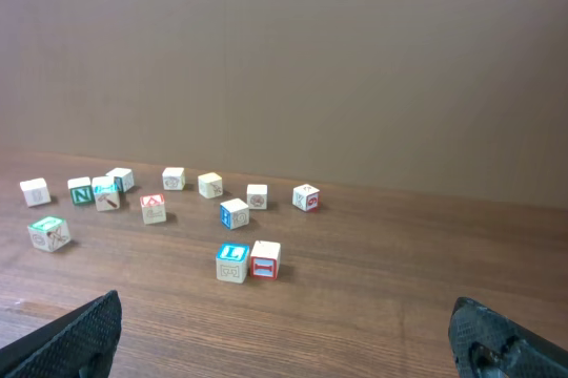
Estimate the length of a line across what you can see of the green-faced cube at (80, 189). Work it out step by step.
Real span ≈ 4.0 cm
Endpoints: (78, 178), (83, 204)
Span in the image = √((83 − 78)² + (204 − 178)²) = 26 px
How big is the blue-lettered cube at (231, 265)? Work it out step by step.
Real span ≈ 4.0 cm
Endpoints: (229, 281), (234, 244)
Span in the image = √((234 − 229)² + (281 − 244)²) = 37 px
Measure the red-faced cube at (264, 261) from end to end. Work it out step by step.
Real span ≈ 4.0 cm
Endpoints: (263, 277), (267, 241)
Span in the image = √((267 − 263)² + (277 − 241)²) = 36 px
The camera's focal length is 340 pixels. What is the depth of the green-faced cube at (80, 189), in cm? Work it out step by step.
Distance = focal length × real span / span in the image = 340 × 4.0 / 26 = 52.3 cm
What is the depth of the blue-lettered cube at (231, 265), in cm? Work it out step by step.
Distance = focal length × real span / span in the image = 340 × 4.0 / 37 = 36.8 cm
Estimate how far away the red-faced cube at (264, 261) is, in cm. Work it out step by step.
Distance = focal length × real span / span in the image = 340 × 4.0 / 36 = 37.8 cm
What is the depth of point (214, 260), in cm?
41.2
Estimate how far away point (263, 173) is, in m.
0.650
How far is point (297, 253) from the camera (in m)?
0.434
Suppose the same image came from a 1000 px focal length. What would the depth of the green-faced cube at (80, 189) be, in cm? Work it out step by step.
Distance = focal length × real span / span in the image = 1000 × 4.0 / 26 = 153.8 cm
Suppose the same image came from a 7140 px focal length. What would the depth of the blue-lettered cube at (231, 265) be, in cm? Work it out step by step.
Distance = focal length × real span / span in the image = 7140 × 4.0 / 37 = 771.9 cm
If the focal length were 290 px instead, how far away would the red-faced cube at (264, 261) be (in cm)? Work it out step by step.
Distance = focal length × real span / span in the image = 290 × 4.0 / 36 = 32.2 cm
